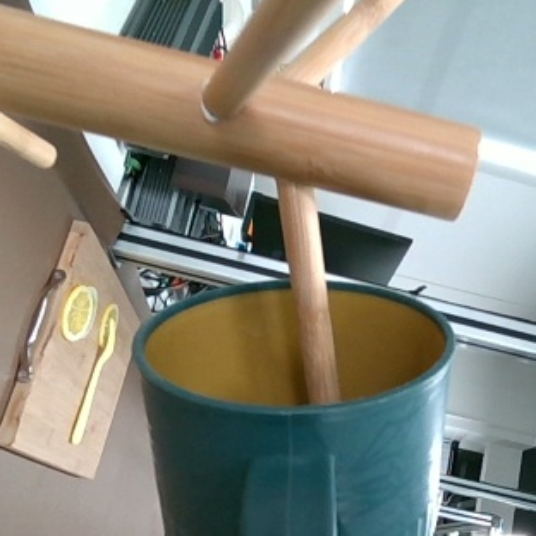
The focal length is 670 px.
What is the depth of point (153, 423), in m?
0.16
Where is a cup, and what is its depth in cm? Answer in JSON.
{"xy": [289, 493], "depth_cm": 13.1}
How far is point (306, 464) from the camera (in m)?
0.14
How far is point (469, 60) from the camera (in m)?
2.83
